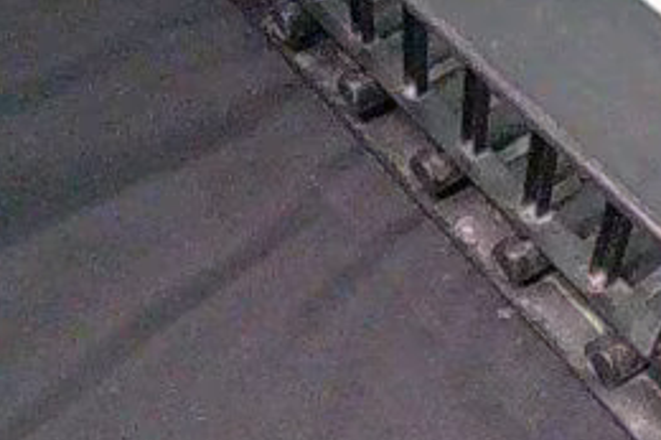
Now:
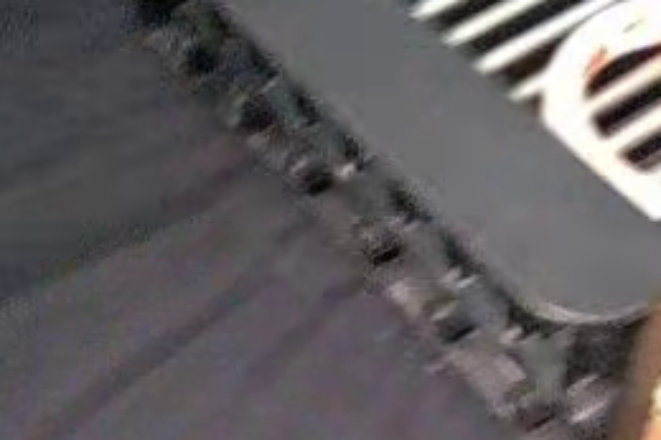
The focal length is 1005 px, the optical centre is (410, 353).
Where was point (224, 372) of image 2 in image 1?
[270, 314]
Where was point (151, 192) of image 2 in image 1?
[187, 113]
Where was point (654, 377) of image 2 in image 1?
out of view
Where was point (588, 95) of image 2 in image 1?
out of view
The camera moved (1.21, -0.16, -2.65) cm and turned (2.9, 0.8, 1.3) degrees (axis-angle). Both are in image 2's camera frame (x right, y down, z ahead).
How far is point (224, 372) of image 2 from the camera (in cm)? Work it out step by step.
In image 1: (270, 314)
Lens distortion: small
Corrected for the turn = (270, 314) rotated by (-2.9, -0.8, -1.3) degrees = (255, 368)
Disparity in x = 255 - 224 = 31 px
Pixels from centre = 255 - 410 = -155 px
Depth = (focal length * move right - pixels from centre * move ahead) / disparity = (1005 * 1.21 - (-155) * (-2.65)) / 31 = (1216.05 - 410.75) / 31 = 805.3 / 31 = 26.0 cm
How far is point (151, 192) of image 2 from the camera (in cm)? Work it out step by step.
In image 1: (187, 113)
Lens distortion: small
Corrected for the turn = (187, 113) rotated by (-2.9, -0.8, -1.3) degrees = (170, 171)
Disparity in y = 171 - 192 = -21 px
Pixels from centre = 171 - 353 = -182 px
Depth = (focal length * move down - pixels from centre * move ahead) / disparity = (1005 * (-0.16) - (-182) * (-2.65)) / (-21) = (-160.8 - 482.3) / (-21) = -643.1 / (-21) = 30.6 cm
